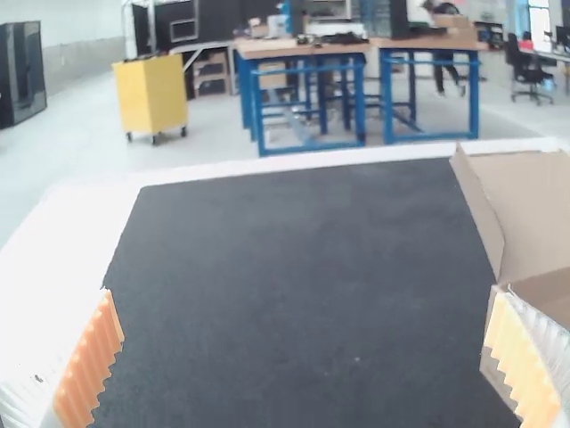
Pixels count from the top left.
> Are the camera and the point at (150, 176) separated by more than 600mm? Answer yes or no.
Yes
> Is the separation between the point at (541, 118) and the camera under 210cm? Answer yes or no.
No
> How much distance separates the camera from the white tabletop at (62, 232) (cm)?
Looks like 76.7cm.
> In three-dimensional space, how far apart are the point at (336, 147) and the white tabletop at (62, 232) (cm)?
About 285.8cm apart.
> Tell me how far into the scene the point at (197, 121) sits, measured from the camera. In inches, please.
Around 221.7in.
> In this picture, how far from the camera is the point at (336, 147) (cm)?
The camera is 349.7cm from the point at (336, 147).
